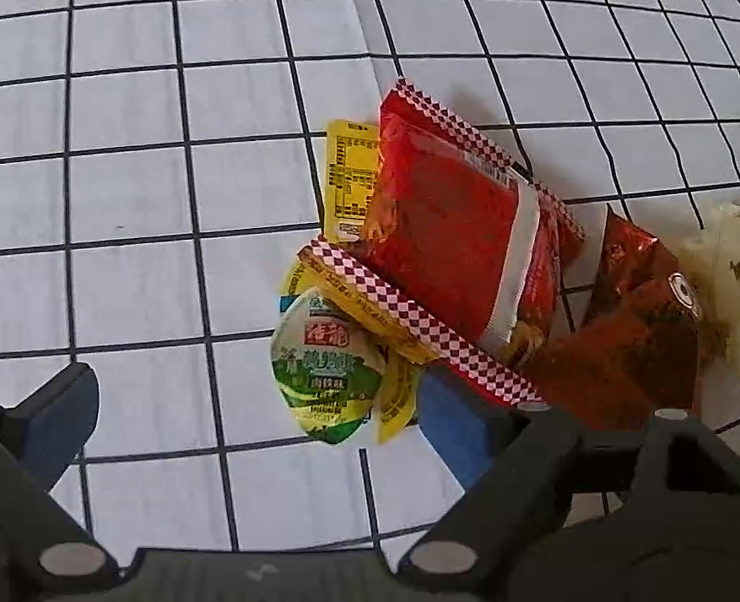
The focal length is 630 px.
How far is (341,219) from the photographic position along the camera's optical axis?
0.227 metres

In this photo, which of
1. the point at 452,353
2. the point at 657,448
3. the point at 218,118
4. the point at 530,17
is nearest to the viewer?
the point at 657,448

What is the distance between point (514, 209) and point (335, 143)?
7.2 cm

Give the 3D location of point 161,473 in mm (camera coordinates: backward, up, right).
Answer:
(-198, -59, -67)

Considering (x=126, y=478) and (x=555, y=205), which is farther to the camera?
(x=555, y=205)

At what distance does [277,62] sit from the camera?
25.2cm

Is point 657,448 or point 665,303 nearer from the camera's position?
point 657,448

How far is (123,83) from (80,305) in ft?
0.310

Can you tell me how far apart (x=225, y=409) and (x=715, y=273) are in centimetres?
20.4

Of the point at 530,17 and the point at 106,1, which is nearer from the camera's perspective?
the point at 106,1

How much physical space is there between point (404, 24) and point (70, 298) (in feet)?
0.626

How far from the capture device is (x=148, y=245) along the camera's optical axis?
0.217 m

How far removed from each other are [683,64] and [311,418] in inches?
11.48

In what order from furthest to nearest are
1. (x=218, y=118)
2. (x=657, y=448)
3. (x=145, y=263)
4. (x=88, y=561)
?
(x=218, y=118) > (x=145, y=263) > (x=657, y=448) > (x=88, y=561)

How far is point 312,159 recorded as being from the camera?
0.243m

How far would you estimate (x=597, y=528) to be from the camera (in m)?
0.070

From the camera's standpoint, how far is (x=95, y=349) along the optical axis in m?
0.203

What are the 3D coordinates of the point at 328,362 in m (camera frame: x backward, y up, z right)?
(-0.195, -0.019, -0.012)

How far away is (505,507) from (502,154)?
197mm

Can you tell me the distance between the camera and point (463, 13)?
285 millimetres

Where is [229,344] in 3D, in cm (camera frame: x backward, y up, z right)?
(-21.6, -1.5, -4.8)

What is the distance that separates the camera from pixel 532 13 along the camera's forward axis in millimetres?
298

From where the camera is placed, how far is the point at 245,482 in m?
0.205
